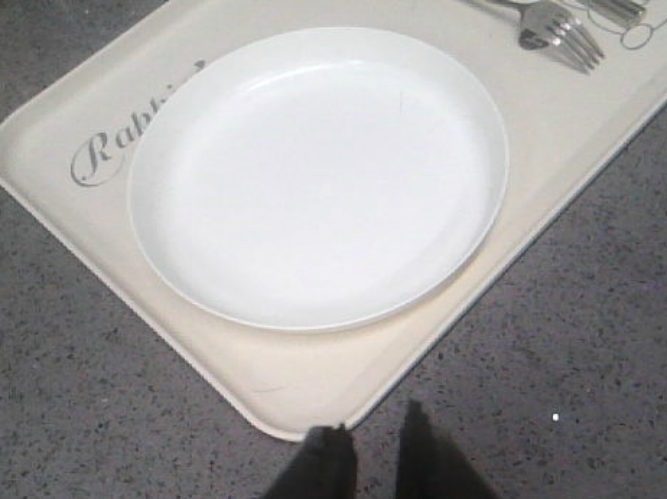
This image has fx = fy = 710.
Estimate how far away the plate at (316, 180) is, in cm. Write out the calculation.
Real size ≈ 18.3 cm
Edge pixels: (130, 179), (506, 179)
Size in pixels = 506 - 130 = 376 px
Depth = focal length × real size / size in pixels = 710 × 18.3 / 376 = 34.6 cm
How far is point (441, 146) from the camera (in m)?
0.36
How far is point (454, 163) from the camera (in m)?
0.35
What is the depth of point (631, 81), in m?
0.37
